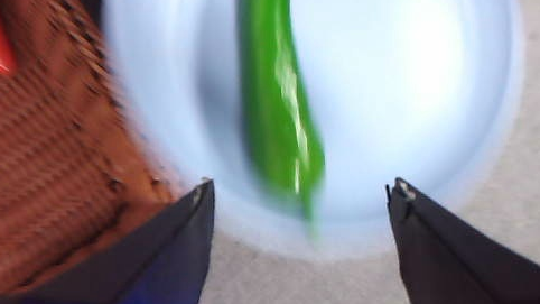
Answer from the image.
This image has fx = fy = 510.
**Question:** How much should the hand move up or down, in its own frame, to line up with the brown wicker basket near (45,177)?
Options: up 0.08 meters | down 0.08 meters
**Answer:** down 0.08 meters

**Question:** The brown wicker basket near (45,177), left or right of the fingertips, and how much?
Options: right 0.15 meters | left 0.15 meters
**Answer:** left 0.15 meters

